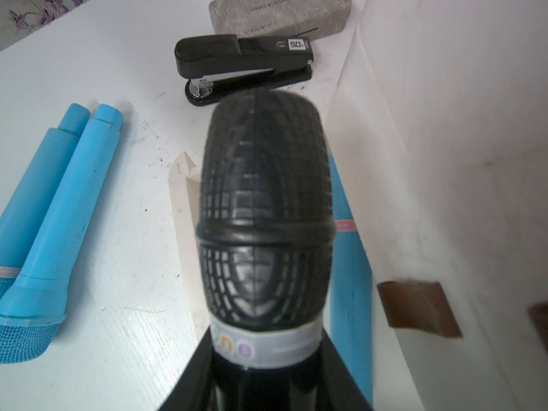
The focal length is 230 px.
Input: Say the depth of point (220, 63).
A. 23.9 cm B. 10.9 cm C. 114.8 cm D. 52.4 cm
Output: A.
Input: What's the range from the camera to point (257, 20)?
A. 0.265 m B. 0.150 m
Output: A.
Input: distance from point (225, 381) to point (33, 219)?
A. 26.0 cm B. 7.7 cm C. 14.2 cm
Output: A.
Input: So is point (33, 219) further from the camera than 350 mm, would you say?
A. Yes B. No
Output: B.
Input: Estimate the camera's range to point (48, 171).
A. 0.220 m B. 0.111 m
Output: A.
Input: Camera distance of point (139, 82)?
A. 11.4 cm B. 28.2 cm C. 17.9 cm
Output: B.
